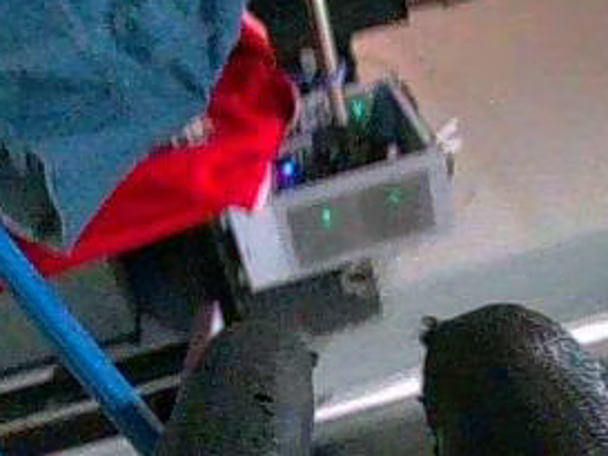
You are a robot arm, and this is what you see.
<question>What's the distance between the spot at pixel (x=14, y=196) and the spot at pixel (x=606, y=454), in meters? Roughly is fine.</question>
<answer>0.81 meters</answer>
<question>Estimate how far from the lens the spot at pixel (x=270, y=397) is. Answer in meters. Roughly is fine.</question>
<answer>0.08 meters</answer>
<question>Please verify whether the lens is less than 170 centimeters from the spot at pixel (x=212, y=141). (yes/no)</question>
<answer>yes</answer>
